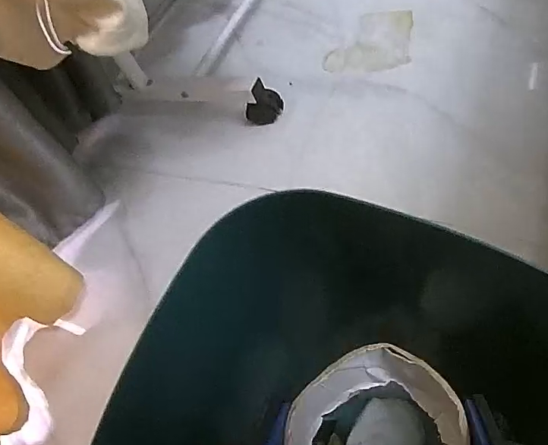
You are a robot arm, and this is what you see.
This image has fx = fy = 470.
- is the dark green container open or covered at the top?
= open at the top
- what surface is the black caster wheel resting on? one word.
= floor
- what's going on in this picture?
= a view down over a dark green bin with a round, torn-edged object at the bottom of the frame, next to a pale floor with a black caster wheel on a light-coloured bar.
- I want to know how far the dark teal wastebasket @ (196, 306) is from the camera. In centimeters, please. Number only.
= 22.1
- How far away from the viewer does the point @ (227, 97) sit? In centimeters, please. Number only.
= 59.8
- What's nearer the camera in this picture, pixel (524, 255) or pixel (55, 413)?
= pixel (524, 255)
